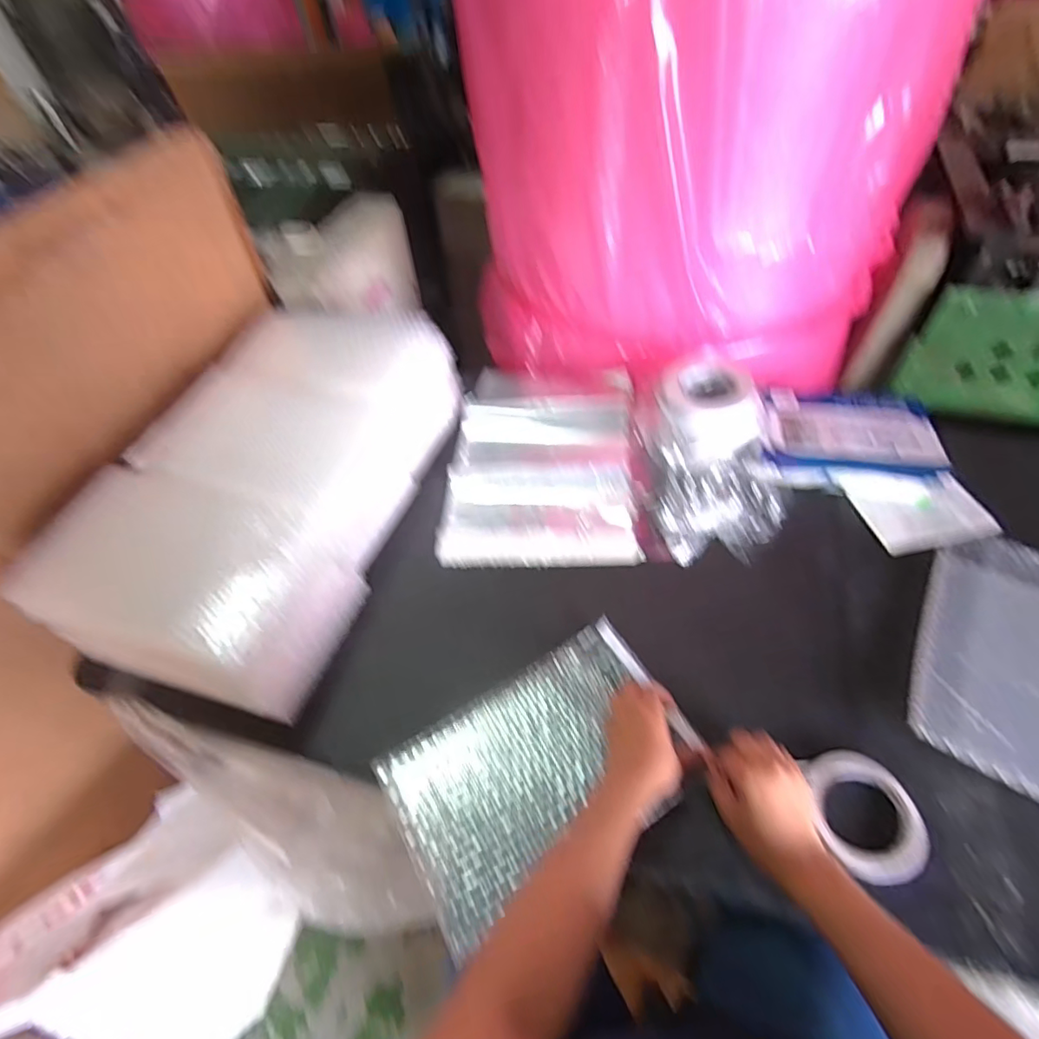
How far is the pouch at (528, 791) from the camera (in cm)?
56.0
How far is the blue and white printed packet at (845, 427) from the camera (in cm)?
77.6
